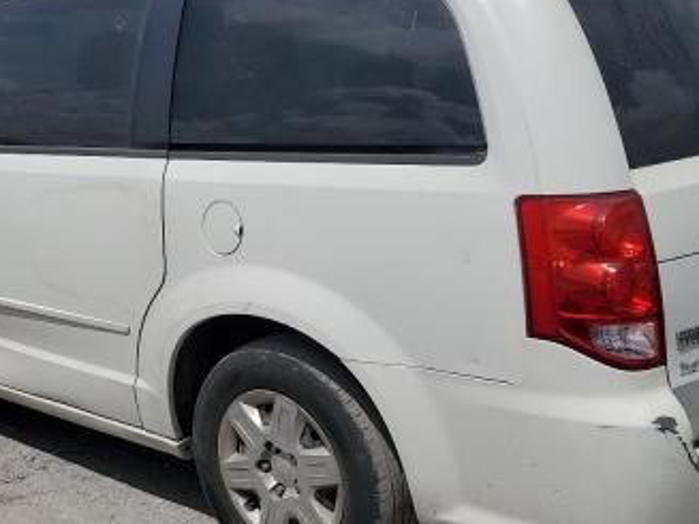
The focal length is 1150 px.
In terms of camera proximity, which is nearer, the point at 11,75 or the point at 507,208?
the point at 507,208

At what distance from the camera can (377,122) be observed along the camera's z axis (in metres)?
2.92

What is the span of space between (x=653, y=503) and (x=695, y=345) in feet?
1.25

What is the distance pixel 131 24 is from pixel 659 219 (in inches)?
69.1

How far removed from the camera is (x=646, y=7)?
9.69 ft

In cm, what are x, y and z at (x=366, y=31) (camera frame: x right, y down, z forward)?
(4, -60, 299)

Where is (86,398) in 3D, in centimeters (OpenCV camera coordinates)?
(-88, 46, 377)

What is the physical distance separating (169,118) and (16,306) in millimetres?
998

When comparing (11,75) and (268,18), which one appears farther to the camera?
(11,75)

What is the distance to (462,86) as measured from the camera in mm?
2778

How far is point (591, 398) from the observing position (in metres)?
2.64

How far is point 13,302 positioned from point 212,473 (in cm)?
102

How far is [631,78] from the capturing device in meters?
2.81

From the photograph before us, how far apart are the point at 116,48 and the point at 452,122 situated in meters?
1.30

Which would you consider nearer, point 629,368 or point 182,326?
point 629,368

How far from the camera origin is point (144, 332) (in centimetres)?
346

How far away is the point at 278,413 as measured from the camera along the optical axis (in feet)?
10.4

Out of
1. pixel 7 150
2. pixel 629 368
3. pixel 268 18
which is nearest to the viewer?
pixel 629 368

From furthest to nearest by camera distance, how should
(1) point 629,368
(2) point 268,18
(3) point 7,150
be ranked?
(3) point 7,150
(2) point 268,18
(1) point 629,368

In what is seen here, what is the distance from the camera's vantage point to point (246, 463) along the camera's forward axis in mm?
3279

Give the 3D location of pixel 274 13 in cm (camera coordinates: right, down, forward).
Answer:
(-21, -69, 320)

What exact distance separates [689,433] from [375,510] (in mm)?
822

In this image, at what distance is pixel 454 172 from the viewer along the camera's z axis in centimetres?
275
